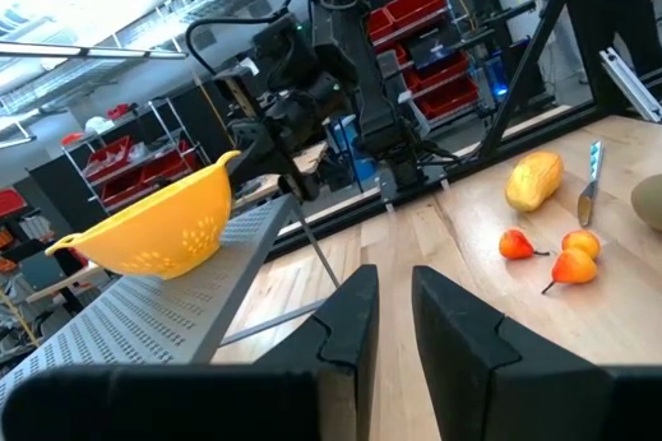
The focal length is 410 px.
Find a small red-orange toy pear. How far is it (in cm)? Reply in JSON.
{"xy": [575, 268], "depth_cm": 35.8}
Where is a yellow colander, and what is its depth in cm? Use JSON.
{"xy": [158, 238], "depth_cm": 34.1}
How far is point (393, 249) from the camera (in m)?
0.611
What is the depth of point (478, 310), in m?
0.077
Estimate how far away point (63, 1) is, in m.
3.772
